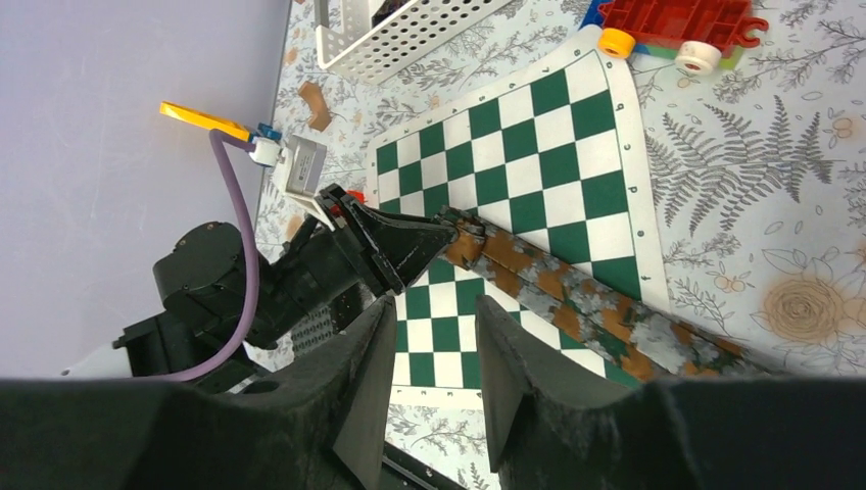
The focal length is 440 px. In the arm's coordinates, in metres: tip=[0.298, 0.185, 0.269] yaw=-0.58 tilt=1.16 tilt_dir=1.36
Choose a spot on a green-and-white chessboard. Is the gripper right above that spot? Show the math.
Green-and-white chessboard: pixel (524, 155)
Where the gripper would land: (647, 308)
Gap right in the image ~ -0.105 m
Gap up in the image ~ 0.151 m
Image right, in the arm's axes = (cos(yaw), sin(yaw)) = (cos(-0.58), sin(-0.58)) = (0.836, -0.548)
Image up, in the arm's axes = (-sin(yaw), cos(yaw)) = (0.548, 0.836)
Move = gap right * image right + gap up * image up = -0.105 * (0.836, -0.548) + 0.151 * (0.548, 0.836) = (-0.005, 0.184) m
Target = tip + move = (0.298, 0.185) + (-0.005, 0.184) = (0.293, 0.369) m
Length of the move = sqrt((-0.005)**2 + 0.184**2) = 0.184 m
Lined up (within 0.02 m)? 0.184 >= 0.02, so no
